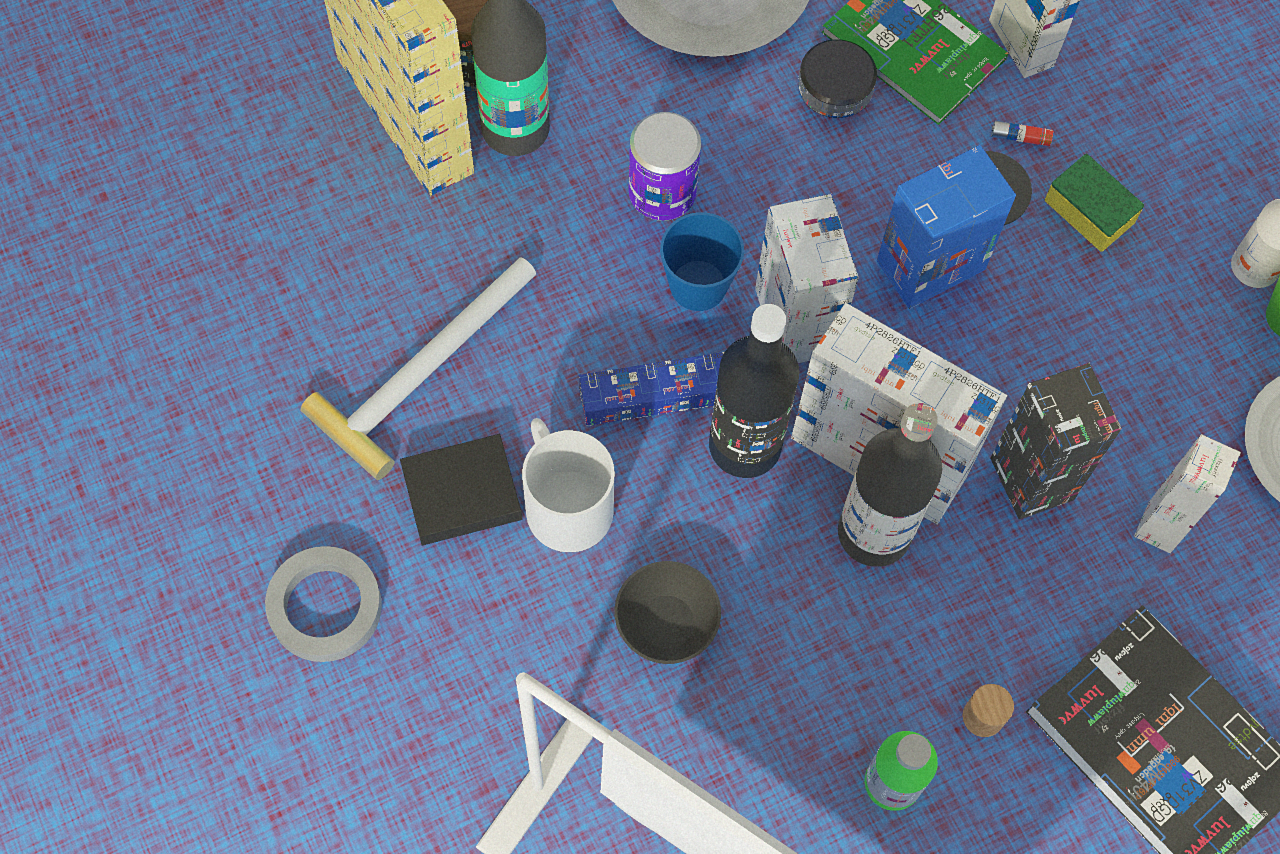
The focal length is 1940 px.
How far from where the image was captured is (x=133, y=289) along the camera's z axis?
81.11 inches

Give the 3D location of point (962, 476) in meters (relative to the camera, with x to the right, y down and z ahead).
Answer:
(0.313, 0.048, 1.882)

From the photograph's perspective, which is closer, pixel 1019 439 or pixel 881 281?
pixel 1019 439

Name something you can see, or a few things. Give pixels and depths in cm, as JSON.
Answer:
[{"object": "hammer", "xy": [411, 375], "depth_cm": 200.2}, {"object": "book", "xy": [920, 50], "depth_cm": 217.6}]

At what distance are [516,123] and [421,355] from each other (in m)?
0.273

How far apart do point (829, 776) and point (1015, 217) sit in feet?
2.138

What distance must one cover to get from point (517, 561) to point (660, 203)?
16.35 inches

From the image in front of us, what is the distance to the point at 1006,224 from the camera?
211.0 cm

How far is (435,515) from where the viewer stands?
194.1 centimetres

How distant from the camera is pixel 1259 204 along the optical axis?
212.7 cm

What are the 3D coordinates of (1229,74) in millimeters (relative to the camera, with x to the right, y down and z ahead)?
(665, -398, 2189)

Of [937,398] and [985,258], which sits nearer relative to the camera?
[937,398]

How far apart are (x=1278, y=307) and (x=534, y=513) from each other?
0.808 meters

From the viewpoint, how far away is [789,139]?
2.146m

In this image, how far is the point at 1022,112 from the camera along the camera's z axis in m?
2.165

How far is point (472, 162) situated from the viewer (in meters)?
2.099

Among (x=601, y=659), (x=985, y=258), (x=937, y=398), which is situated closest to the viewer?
(x=937, y=398)

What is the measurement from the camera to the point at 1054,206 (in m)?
2.112
